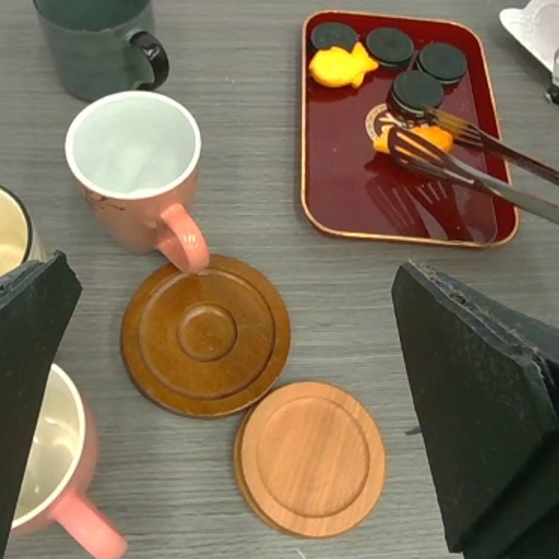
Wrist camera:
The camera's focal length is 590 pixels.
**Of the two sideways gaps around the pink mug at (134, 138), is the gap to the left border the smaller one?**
yes

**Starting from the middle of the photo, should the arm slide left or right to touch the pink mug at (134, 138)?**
left

